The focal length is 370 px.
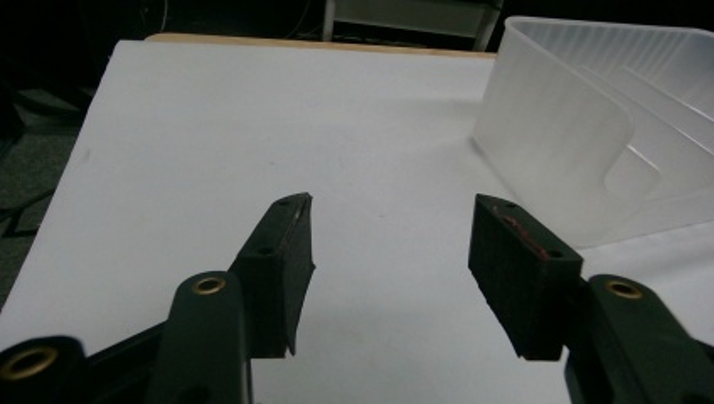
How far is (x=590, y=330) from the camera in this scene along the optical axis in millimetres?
62

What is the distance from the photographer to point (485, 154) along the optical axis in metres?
0.28

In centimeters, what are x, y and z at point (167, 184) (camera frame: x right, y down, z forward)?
(-11.4, -1.1, 21.9)

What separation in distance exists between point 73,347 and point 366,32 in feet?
5.96

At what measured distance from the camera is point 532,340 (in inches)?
2.95

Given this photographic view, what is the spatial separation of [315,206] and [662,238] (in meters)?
0.24

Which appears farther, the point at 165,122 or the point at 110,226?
the point at 165,122

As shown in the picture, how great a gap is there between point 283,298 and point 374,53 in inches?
14.32

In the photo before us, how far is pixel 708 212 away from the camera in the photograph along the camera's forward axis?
0.836 ft

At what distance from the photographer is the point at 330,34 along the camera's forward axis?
1.54 m

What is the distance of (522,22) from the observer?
0.25m

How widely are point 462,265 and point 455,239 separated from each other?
0.061ft

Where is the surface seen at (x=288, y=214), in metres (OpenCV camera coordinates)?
(-0.017, 0.003, 0.089)

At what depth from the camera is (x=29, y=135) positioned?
3.693 ft

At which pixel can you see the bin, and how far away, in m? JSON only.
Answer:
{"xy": [608, 137], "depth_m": 0.183}

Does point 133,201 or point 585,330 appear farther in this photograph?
point 133,201

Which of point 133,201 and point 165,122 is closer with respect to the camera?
point 133,201

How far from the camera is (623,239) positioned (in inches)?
9.61
